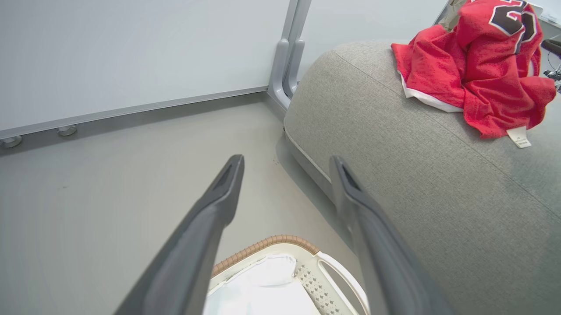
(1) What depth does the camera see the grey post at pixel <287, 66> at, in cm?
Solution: 70.9 centimeters
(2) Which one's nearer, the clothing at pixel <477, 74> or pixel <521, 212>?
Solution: Pixel <521, 212>
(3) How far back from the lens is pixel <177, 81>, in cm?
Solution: 56.7 centimeters
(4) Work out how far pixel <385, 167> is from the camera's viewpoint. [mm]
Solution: 372 millimeters
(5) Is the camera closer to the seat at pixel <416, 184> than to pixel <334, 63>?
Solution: Yes
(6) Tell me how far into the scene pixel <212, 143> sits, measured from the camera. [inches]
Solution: 22.1 inches
